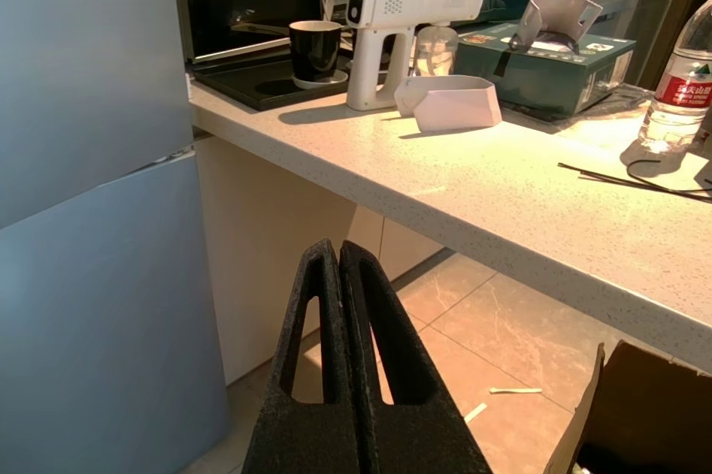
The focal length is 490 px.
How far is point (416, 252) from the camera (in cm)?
168.8
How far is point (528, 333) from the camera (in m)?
1.582
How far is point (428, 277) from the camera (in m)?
1.794
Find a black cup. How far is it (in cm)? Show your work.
Position in the image: (313, 34)
Endpoints: (291, 51), (337, 51)
Size in pixels = 337 − 291 = 46 px
Physical size ≈ 8.2 cm
Depth = focal length × physical size ÷ size in pixels = 490 × 8.2 ÷ 46 = 87.3 cm
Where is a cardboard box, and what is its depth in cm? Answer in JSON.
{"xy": [550, 80], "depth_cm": 74.0}
